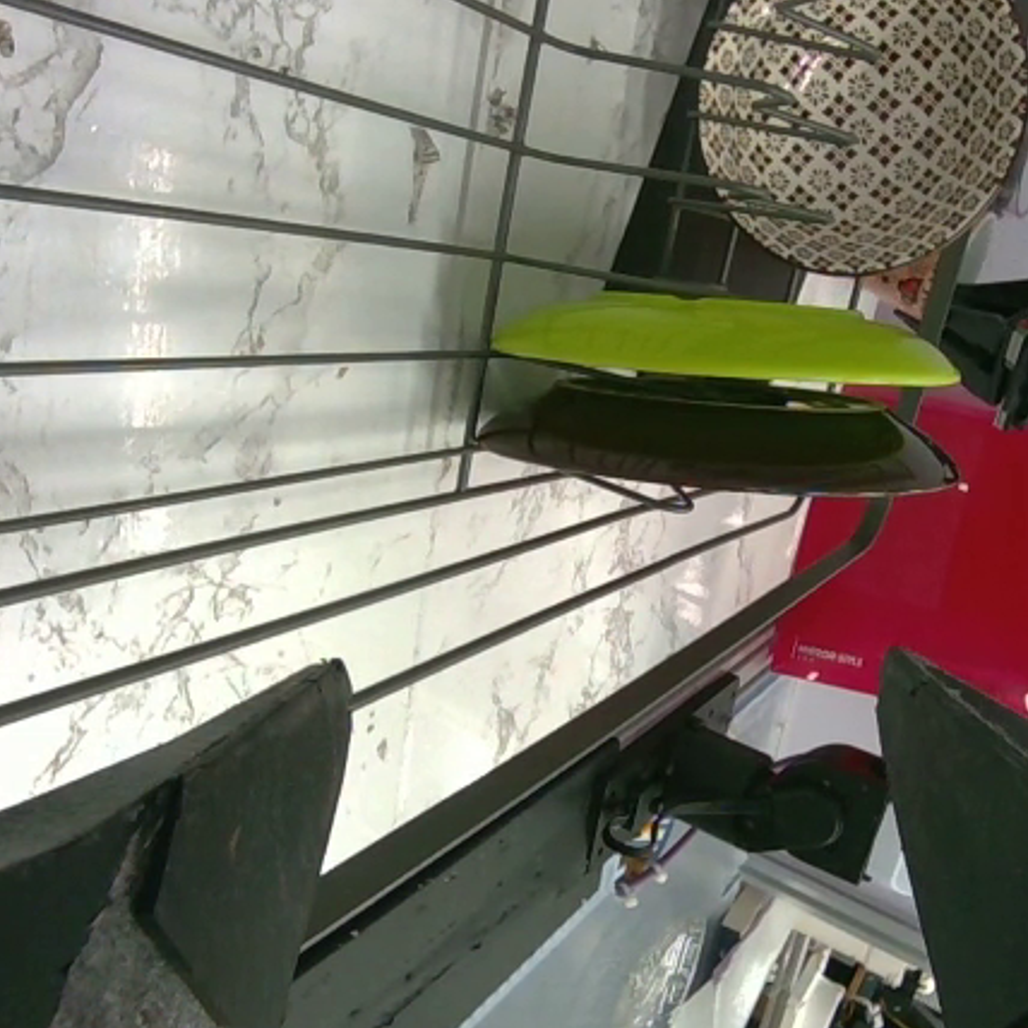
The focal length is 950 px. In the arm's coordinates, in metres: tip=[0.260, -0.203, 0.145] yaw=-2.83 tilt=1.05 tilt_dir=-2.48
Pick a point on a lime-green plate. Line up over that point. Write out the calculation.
Lime-green plate: pixel (618, 332)
Spot straight below the gripper: (82, 462)
Gap right in the image ≈ 0.120 m
Gap up in the image ≈ 0.005 m
Image right, in the arm's axes = (cos(yaw), sin(yaw)) = (cos(-2.83), sin(-2.83)) = (-0.952, -0.307)
Image up, in the arm's axes = (-sin(yaw), cos(yaw)) = (0.307, -0.952)
Move = gap right * image right + gap up * image up = 0.120 * (-0.952, -0.307) + 0.005 * (0.307, -0.952) = (-0.113, -0.042) m
New position = tip + move = (0.260, -0.203) + (-0.113, -0.042) = (0.147, -0.245) m
Length of the move = sqrt((-0.113)^2 + (-0.042)^2) = 0.121 m
Already lined up (within 0.02 m)? 0.121 >= 0.02, so no
